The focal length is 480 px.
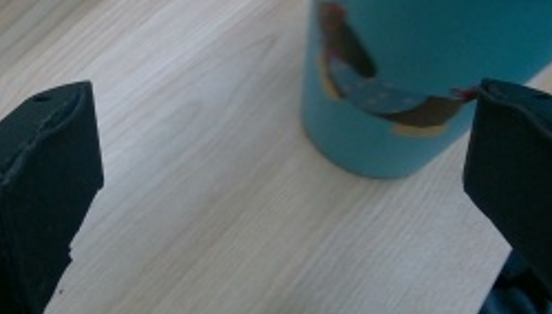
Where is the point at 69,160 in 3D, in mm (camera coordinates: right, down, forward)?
(-37, 1, 85)

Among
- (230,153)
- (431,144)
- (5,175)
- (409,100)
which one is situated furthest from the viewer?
(230,153)

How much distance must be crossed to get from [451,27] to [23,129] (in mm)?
91

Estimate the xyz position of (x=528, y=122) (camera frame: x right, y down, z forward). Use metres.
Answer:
(0.043, -0.006, 0.084)

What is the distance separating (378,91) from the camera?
0.457 ft

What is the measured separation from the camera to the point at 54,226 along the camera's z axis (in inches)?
3.16

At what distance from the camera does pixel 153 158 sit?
18.5cm

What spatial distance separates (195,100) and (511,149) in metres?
0.135

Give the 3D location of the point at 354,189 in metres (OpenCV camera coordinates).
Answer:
(0.030, 0.012, 0.189)

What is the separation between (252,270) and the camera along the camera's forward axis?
17.1 cm

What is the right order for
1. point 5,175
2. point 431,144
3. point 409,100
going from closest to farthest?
point 5,175, point 409,100, point 431,144

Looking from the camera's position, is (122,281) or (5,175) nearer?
(5,175)

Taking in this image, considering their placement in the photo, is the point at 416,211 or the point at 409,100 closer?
the point at 409,100

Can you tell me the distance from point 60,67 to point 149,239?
0.281 feet

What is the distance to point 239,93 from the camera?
0.201 meters

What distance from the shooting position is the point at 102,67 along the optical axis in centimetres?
19.9

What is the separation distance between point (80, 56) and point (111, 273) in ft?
0.310

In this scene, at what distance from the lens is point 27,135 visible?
0.076 meters

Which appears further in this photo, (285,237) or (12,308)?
(285,237)

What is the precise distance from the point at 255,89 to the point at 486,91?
12.1 centimetres

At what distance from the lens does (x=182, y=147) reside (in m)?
0.189

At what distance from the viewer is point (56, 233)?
0.082 meters

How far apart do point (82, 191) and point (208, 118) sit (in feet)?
0.352
